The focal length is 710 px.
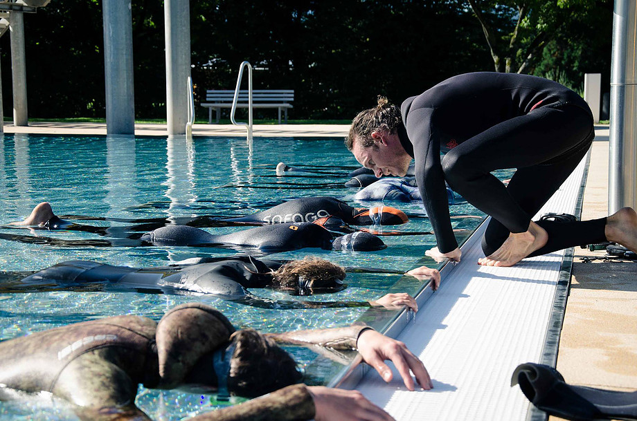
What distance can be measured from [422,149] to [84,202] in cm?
437

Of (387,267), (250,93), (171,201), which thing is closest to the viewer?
(387,267)

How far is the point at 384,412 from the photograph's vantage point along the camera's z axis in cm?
194

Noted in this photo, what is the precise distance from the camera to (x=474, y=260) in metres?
4.27

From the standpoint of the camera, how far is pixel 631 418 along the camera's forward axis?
2.00 metres

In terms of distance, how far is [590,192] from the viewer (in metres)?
6.96

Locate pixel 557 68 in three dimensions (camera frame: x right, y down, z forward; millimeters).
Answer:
(10057, -5996, 29719)

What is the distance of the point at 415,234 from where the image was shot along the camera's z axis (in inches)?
214

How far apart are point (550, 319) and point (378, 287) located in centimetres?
103

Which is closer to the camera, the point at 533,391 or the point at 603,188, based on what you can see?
the point at 533,391

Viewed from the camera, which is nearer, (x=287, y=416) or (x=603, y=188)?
(x=287, y=416)

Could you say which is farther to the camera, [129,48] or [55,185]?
[129,48]

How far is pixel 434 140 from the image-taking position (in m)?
3.57

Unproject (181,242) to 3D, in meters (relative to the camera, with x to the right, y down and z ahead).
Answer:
(-0.96, 0.22, 4.96)

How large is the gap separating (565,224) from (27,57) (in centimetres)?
2451

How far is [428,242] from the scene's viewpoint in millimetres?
5121

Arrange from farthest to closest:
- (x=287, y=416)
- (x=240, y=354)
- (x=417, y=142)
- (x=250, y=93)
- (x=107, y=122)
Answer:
(x=107, y=122)
(x=250, y=93)
(x=417, y=142)
(x=240, y=354)
(x=287, y=416)

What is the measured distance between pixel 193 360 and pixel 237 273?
1.54 meters

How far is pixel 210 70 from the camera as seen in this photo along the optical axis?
88.0 feet

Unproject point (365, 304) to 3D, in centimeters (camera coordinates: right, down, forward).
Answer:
(22, 43, 322)

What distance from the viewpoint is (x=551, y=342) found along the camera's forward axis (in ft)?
8.74

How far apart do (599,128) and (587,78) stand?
445 cm

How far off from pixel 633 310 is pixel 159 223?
377 centimetres
